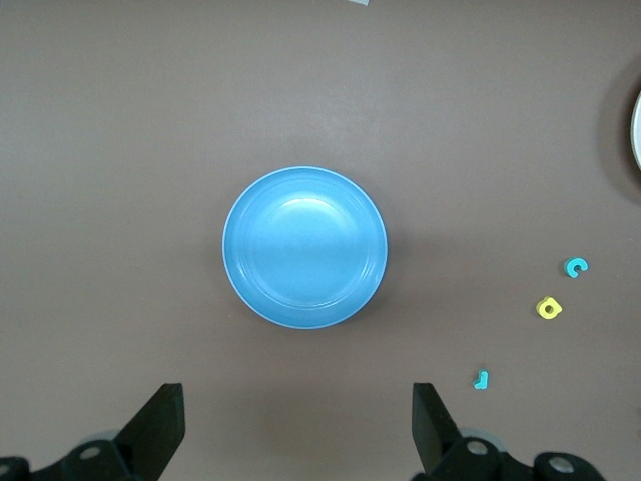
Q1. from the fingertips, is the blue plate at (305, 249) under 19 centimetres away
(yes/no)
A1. no

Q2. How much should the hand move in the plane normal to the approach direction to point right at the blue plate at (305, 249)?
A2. 1.2 centimetres left and 2.9 centimetres up

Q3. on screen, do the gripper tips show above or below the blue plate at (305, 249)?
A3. below

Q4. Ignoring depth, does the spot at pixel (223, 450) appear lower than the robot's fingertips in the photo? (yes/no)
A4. yes

